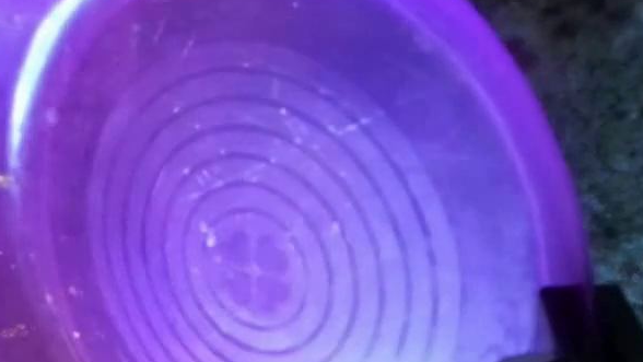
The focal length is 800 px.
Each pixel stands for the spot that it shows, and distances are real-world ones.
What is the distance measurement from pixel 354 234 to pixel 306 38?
0.044 m

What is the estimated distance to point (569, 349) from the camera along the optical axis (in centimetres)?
13.2

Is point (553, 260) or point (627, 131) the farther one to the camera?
point (627, 131)

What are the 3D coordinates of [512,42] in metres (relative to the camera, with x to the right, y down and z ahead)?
(0.051, -0.037, 0.213)

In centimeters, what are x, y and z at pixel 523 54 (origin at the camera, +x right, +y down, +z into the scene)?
(5.4, -3.4, 21.2)

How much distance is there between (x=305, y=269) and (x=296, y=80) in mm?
44

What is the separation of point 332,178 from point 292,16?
3.6 cm

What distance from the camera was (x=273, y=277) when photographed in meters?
0.196

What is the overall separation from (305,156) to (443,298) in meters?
0.045

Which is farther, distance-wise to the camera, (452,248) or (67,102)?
(67,102)

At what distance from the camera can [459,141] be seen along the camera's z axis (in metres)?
0.168

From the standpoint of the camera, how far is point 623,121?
204 millimetres

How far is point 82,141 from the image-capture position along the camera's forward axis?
21.3 cm

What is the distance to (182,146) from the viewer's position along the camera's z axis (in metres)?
0.201

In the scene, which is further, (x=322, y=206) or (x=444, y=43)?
(x=322, y=206)

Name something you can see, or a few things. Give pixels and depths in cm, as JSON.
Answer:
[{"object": "plate", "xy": [260, 267], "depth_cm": 19.7}]

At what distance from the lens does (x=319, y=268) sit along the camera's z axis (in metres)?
0.190

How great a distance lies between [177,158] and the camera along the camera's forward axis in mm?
202
